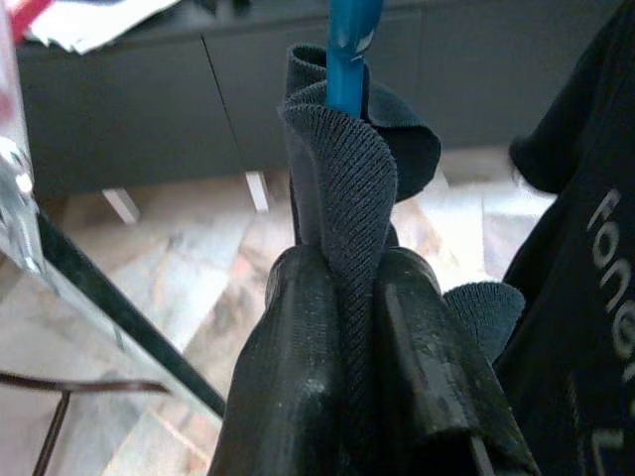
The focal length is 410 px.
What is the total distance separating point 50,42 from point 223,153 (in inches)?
13.90

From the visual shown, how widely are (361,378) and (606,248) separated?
0.24 m

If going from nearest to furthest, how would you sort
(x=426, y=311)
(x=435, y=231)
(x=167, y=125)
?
(x=426, y=311)
(x=167, y=125)
(x=435, y=231)

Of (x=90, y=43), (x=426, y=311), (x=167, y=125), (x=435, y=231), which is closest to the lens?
(x=426, y=311)

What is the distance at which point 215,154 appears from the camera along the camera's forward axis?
2.835ft

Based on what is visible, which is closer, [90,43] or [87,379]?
[90,43]

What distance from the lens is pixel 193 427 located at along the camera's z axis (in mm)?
764

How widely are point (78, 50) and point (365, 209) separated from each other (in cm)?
81.8

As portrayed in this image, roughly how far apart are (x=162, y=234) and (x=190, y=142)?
0.35m

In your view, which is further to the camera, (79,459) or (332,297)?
(79,459)

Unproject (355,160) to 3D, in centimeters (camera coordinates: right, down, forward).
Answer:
(0.6, -1.4, 7.4)

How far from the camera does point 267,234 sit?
1.05 meters

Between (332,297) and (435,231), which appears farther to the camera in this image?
(435,231)

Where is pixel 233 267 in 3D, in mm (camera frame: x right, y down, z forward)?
(-218, 72, 996)

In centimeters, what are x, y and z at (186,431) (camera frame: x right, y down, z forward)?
(-25.9, 37.1, 76.1)

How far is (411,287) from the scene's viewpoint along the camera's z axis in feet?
0.23

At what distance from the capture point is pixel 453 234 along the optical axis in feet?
3.32

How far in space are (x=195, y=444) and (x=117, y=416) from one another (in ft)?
0.60

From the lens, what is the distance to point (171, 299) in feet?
3.12

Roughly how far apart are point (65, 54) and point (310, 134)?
820 millimetres

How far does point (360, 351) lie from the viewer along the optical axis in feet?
0.23

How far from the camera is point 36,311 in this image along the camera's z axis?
3.196 ft

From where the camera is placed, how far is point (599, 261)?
0.792 feet
